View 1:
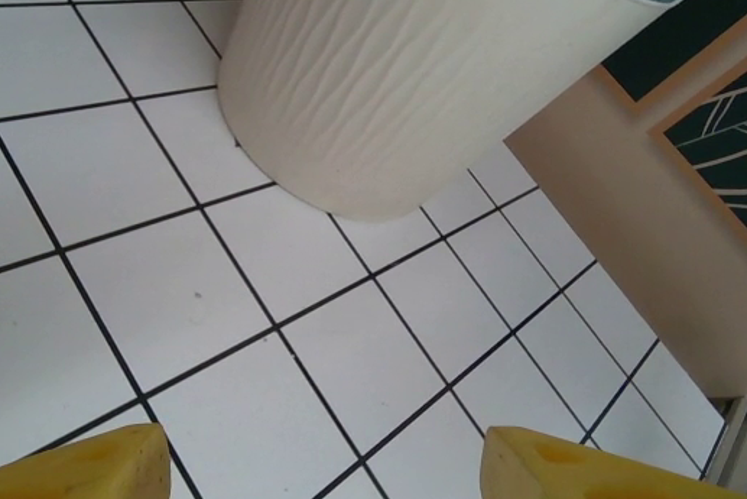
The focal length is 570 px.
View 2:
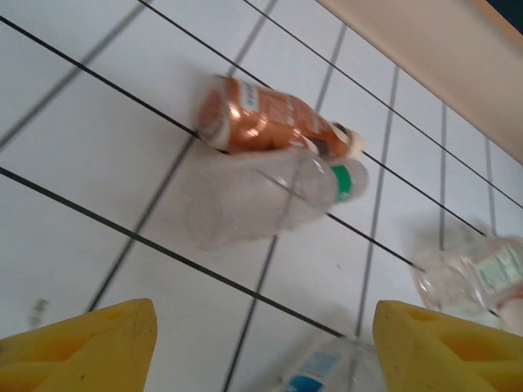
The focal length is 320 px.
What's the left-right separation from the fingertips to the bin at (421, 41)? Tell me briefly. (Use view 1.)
About 55 mm right.
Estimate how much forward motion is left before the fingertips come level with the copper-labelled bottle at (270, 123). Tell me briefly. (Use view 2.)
170 mm forward.
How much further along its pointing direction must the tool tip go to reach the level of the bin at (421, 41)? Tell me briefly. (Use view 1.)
265 mm more.
